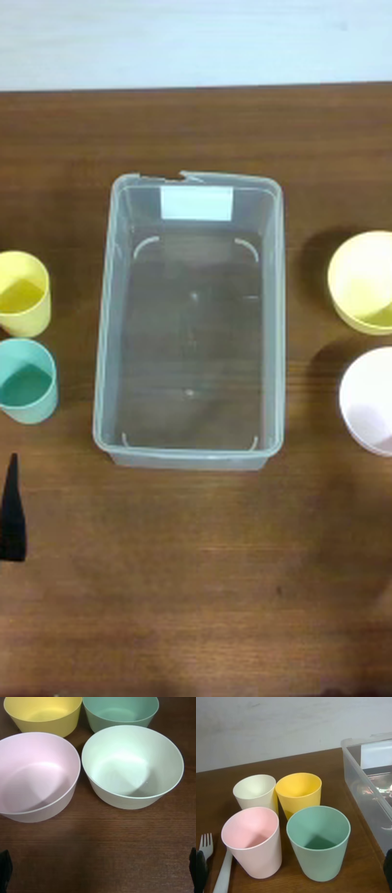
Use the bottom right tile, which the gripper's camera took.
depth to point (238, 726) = 55.0cm.
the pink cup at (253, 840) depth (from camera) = 29.4cm.
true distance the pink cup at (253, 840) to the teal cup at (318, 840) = 10.2cm.
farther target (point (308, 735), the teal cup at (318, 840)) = Point (308, 735).
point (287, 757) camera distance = 61.0cm.
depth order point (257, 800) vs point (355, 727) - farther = Point (355, 727).
